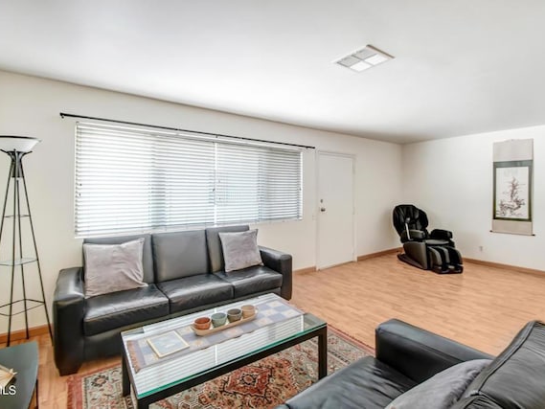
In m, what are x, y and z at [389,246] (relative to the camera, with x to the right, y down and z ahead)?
(2.53, 0.91, 6.10)

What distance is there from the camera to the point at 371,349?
2.36 meters

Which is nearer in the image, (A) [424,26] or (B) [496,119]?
(A) [424,26]

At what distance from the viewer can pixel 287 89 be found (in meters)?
2.95

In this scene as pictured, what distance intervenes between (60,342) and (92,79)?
2.26 meters

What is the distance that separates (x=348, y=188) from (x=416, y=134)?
157 cm

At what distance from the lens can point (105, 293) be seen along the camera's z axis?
8.28ft

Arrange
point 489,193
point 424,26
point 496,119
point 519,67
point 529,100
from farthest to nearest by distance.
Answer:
point 489,193, point 496,119, point 529,100, point 519,67, point 424,26

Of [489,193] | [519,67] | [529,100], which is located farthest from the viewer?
[489,193]

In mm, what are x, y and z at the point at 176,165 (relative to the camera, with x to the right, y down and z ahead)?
(-1138, -470, 3461)

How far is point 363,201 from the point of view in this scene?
5.57 m

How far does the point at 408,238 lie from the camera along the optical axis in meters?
5.32

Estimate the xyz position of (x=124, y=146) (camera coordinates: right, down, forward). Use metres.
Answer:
(-1.58, -0.63, 3.13)

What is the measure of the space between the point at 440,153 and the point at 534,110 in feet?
6.63

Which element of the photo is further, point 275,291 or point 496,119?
point 496,119

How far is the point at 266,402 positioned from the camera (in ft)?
5.86

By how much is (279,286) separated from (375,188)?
3.56 metres

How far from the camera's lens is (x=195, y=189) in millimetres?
3606

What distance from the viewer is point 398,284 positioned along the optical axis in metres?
4.04

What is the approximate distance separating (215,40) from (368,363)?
2244 mm

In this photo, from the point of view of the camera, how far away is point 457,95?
308cm

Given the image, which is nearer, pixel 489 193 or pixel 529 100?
pixel 529 100

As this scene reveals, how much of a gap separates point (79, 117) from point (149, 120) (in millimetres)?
659
